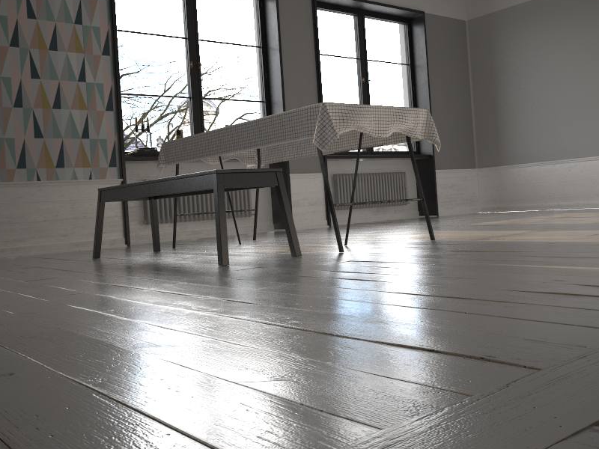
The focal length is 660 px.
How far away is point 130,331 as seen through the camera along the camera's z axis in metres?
1.53

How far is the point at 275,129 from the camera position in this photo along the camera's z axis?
3.74m

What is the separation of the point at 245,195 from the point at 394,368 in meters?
5.91

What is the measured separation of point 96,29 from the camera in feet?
18.9

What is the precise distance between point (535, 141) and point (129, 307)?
23.7 ft

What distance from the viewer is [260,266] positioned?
298 centimetres

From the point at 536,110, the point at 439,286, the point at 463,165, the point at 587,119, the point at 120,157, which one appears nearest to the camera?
the point at 439,286

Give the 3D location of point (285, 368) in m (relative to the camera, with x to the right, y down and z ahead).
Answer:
(-0.02, 0.23, 1.07)

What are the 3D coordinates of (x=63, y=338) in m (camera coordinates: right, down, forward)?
(-0.51, 0.25, 1.48)

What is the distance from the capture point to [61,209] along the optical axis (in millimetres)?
5572

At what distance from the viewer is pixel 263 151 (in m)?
5.28

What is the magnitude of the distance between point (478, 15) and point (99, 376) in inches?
338

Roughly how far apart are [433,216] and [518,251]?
5.63 m

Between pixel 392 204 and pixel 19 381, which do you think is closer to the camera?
pixel 19 381

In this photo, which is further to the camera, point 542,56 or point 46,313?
point 542,56

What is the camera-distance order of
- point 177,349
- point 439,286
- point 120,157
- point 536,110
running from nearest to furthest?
point 177,349, point 439,286, point 120,157, point 536,110

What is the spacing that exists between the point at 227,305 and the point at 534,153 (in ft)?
23.5

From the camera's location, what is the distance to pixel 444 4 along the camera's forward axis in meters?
8.56

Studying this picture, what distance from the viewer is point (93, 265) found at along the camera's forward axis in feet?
12.5

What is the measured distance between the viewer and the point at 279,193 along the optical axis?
133 inches

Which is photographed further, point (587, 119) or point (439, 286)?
point (587, 119)

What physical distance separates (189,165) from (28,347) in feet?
17.4

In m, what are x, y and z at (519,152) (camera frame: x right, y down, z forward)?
(2.81, -0.92, 8.34)
